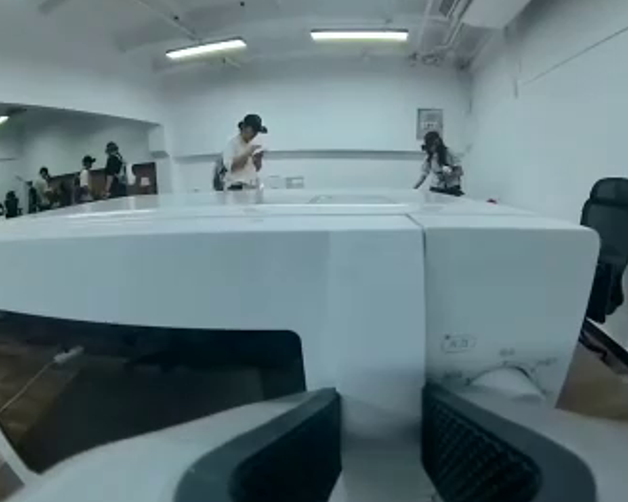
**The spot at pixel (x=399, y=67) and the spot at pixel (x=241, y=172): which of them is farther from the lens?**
The spot at pixel (x=399, y=67) is further.

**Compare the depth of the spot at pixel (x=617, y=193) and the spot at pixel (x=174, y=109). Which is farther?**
The spot at pixel (x=174, y=109) is the farther one.

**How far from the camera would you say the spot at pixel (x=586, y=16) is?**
Roughly 1.20 meters from the viewpoint.

